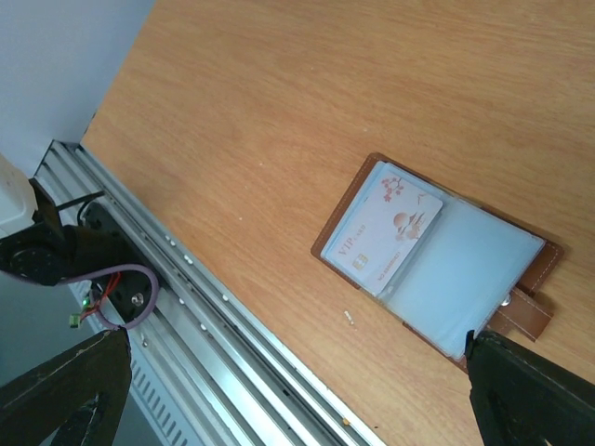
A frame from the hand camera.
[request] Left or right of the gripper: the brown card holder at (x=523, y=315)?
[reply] right
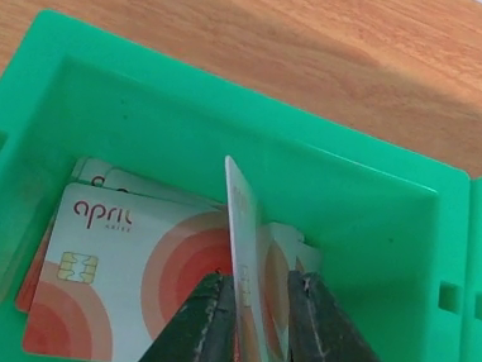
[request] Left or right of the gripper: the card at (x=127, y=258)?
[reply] left
